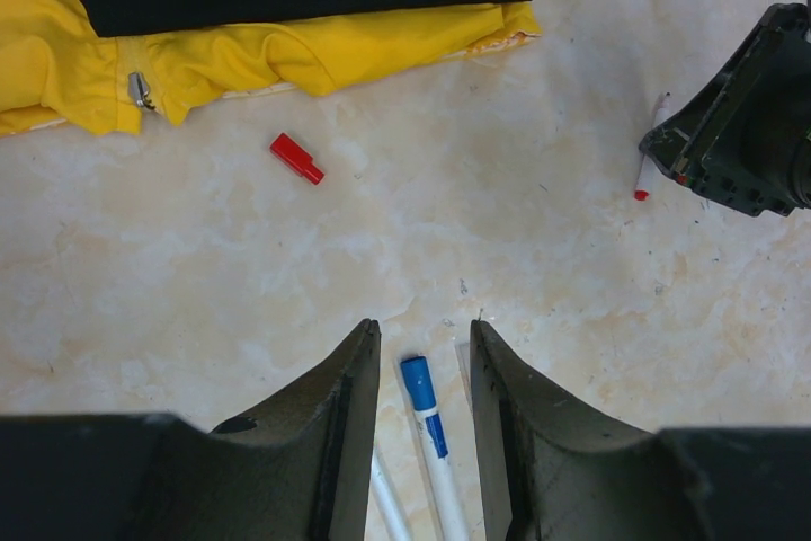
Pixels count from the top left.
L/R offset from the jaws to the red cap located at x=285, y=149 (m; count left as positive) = 0.081
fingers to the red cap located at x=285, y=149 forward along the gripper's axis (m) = 0.155
